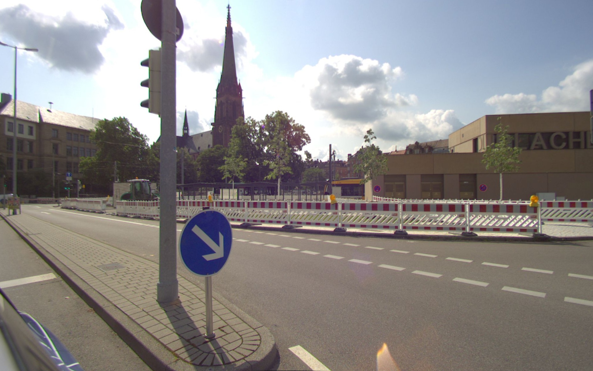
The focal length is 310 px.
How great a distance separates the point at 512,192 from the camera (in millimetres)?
24617

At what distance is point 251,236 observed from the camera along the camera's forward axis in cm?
1081

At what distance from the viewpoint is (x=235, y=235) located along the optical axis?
437 inches

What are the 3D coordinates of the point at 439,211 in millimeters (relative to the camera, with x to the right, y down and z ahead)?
(5024, 897, 10475)

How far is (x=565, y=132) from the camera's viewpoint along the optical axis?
24.2 meters

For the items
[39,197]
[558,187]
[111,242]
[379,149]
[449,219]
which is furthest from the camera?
[39,197]

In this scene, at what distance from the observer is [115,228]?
13.9 metres

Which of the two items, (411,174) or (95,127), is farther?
(95,127)

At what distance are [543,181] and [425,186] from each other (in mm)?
8733

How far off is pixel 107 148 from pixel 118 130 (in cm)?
570

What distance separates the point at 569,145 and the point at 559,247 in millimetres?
21917

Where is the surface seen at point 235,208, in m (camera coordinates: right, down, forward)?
(-2.56, 1.07, 14.00)

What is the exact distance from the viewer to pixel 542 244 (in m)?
9.35

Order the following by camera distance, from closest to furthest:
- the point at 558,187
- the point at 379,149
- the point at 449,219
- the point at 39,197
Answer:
the point at 449,219 → the point at 379,149 → the point at 558,187 → the point at 39,197

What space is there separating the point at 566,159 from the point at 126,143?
8190 cm

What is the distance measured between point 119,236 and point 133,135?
7721cm

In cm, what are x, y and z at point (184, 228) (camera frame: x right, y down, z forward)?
(-488, 193, 1404)

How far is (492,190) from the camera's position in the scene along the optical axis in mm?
24820

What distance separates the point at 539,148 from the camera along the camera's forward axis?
80.8ft

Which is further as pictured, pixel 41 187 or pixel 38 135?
pixel 38 135

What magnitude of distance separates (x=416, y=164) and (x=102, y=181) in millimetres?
75869

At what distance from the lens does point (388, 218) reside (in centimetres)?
1984

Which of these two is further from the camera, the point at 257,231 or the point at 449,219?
the point at 449,219
